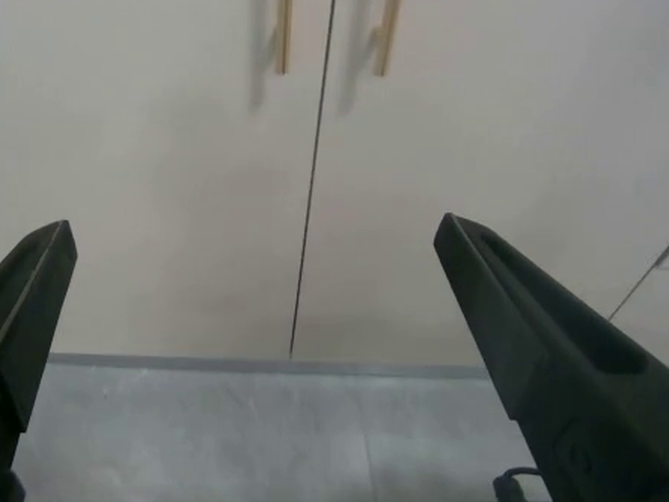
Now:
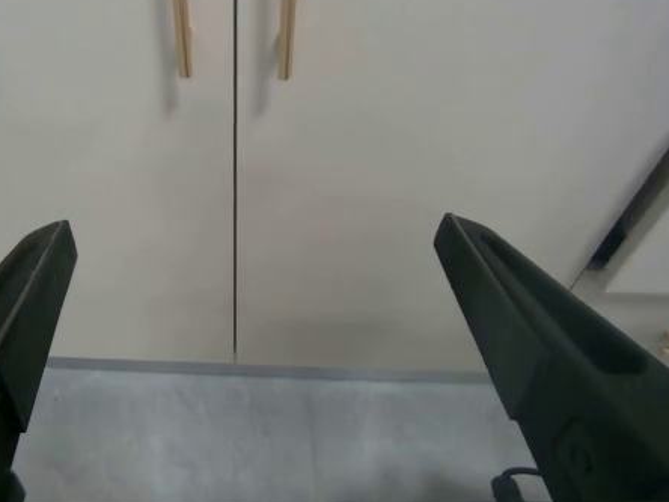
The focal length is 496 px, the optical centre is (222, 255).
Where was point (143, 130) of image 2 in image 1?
[228, 127]
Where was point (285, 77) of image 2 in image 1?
[381, 73]
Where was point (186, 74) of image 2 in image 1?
[282, 71]
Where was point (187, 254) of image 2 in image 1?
[257, 250]
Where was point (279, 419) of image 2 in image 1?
[330, 416]
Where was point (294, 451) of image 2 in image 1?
[347, 448]
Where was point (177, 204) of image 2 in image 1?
[252, 200]
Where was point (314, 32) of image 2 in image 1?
[409, 29]
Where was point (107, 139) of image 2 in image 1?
[190, 136]
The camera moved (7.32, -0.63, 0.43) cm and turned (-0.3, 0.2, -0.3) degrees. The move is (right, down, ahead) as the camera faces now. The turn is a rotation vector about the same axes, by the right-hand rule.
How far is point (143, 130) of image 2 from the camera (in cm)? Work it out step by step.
In image 1: (228, 127)
Lens distortion: small
Without the rotation = (228, 127) rotated by (0.3, -0.2, 0.3) degrees = (227, 124)
Disparity in x = 227 − 143 = 84 px
Pixels from centre = 227 − 222 = 5 px
Depth = (focal length × move right − pixels from centre × move ahead) / disparity = (496 × 7.32 − 5 × 0.43) / 84 = (3630.72 − 2.15) / 84 = 3628.57 / 84 = 43.2 cm
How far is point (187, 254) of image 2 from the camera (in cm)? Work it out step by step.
In image 1: (257, 250)
Lens distortion: small
Without the rotation = (257, 250) rotated by (0.3, -0.2, 0.3) degrees = (255, 248)
Disparity in x = 255 − 187 = 68 px
Pixels from centre = 255 − 222 = 33 px
Depth = (focal length × move right − pixels from centre × move ahead) / disparity = (496 × 7.32 − 33 × 0.43) / 68 = (3630.72 − 14.19) / 68 = 3616.53 / 68 = 53.2 cm
